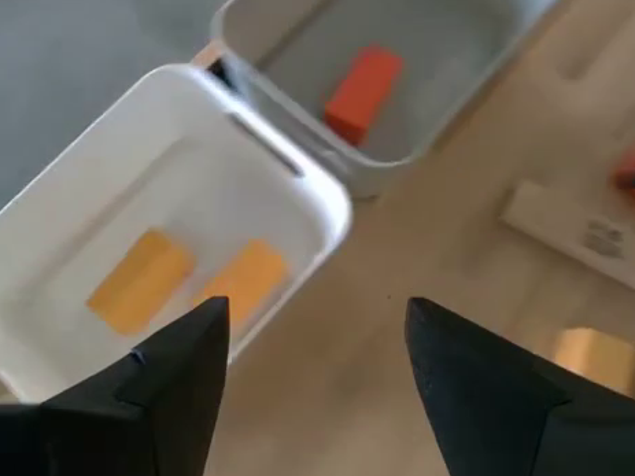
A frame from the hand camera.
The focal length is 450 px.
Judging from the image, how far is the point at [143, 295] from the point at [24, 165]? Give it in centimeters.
Roughly 116.4 centimeters in a straight line.

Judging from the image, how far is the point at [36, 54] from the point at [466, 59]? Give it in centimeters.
Roughly 136.1 centimeters in a straight line.

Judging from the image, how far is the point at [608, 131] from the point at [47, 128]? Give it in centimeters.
Roughly 130.9 centimeters in a straight line.

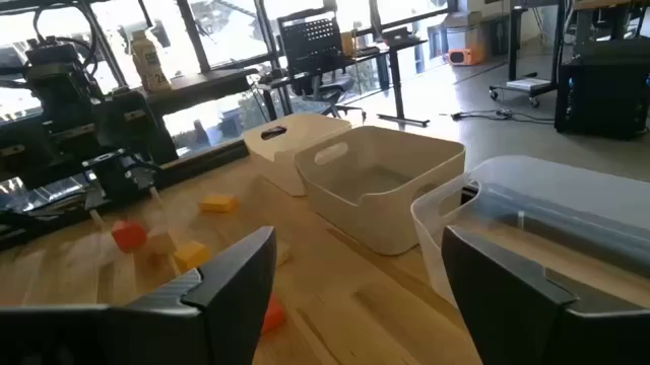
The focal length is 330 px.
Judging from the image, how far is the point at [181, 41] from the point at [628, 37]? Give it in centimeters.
Roughly 399.2 centimeters in a straight line.

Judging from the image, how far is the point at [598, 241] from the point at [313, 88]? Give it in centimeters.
Roughly 321.3 centimeters in a straight line.

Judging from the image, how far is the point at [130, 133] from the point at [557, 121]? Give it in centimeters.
Roughly 295.2 centimeters in a straight line.

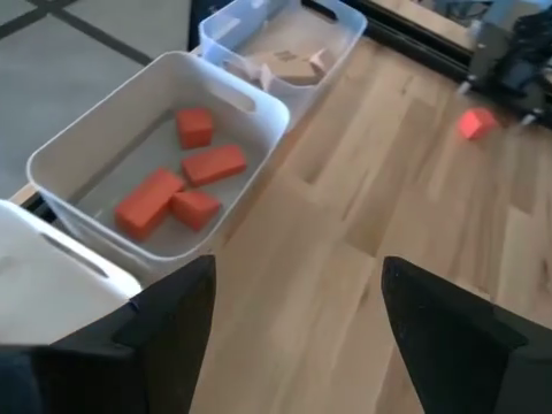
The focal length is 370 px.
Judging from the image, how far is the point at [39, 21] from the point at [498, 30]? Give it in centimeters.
Roughly 186.8 centimeters in a straight line.

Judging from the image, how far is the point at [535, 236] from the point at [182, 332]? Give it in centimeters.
Roughly 49.0 centimeters in a straight line.

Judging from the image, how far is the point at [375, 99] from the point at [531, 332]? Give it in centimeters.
Roughly 48.9 centimeters in a straight line.

